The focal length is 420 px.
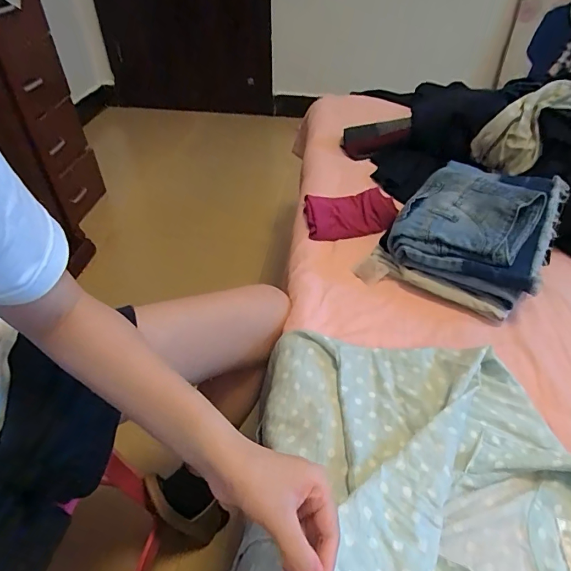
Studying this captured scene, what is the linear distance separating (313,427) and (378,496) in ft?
0.36

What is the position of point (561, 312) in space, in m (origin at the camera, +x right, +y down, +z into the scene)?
(0.391, 0.039, 0.594)

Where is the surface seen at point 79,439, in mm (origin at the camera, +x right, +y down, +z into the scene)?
(-220, 165, 448)

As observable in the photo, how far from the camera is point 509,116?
81.1 cm

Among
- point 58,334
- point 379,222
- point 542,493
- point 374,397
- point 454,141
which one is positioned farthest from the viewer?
point 454,141

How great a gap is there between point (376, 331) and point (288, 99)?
1.88 m

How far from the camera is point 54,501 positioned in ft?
1.36

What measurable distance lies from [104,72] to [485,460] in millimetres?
2574

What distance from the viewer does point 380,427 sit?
0.47 metres

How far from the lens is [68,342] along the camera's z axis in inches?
14.51

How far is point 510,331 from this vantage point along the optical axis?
58.1cm

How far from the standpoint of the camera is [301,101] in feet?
6.98

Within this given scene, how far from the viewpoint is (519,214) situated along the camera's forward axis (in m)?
0.62

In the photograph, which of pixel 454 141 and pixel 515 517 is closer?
pixel 515 517

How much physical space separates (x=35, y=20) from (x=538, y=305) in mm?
1516

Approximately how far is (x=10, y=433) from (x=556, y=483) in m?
0.54

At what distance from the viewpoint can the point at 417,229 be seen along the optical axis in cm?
63.8

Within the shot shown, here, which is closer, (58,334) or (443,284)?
(58,334)

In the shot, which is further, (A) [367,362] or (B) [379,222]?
(B) [379,222]

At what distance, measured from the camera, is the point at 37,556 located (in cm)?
39.0

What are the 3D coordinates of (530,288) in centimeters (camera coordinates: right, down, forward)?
(32.4, 0.4, 55.6)

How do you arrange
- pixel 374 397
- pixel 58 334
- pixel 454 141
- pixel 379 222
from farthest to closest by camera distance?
pixel 454 141, pixel 379 222, pixel 374 397, pixel 58 334
